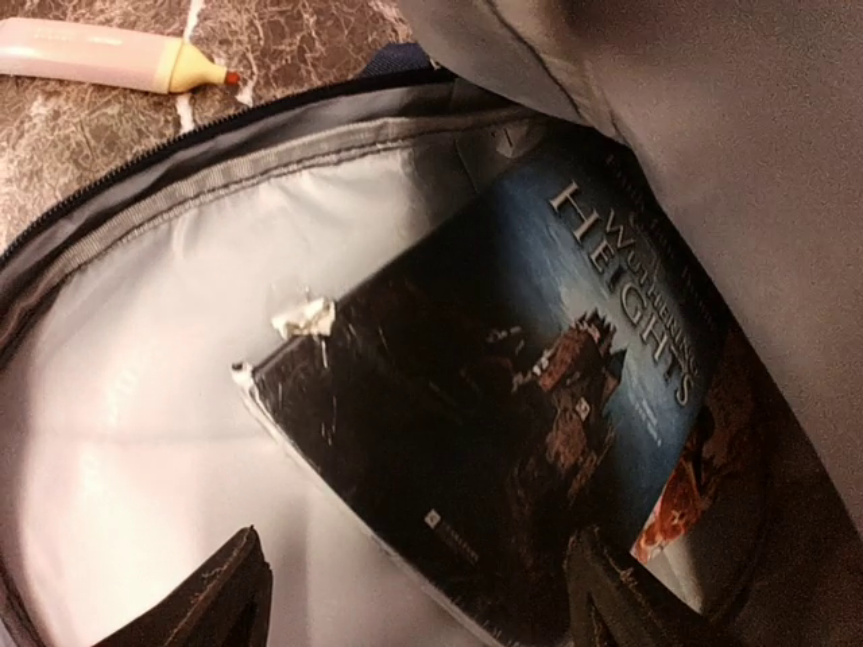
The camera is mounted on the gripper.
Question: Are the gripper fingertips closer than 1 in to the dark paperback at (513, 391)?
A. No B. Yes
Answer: A.

